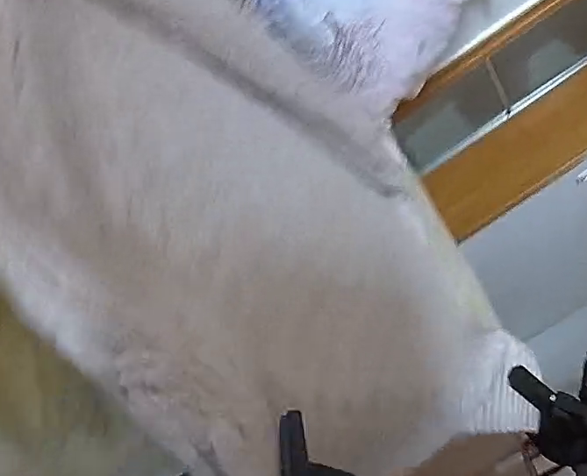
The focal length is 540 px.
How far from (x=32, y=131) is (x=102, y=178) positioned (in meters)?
0.026

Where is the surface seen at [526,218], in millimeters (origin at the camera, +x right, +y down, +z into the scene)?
(944, -95, 2044)

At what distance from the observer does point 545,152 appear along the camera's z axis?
183.7cm

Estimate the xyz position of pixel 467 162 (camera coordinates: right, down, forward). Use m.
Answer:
(0.656, -0.294, 1.962)

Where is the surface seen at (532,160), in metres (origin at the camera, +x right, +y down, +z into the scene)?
(0.883, -0.302, 1.855)

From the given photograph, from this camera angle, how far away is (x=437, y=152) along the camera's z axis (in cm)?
201.9

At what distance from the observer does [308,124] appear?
0.397 metres

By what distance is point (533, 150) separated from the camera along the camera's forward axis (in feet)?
6.096

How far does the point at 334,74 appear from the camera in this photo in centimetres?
61.9

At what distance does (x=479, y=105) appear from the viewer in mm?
1860

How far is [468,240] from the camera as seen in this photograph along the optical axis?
2006mm

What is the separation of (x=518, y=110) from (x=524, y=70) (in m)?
0.199

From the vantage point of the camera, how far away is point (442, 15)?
661 mm

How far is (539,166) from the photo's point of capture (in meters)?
1.840
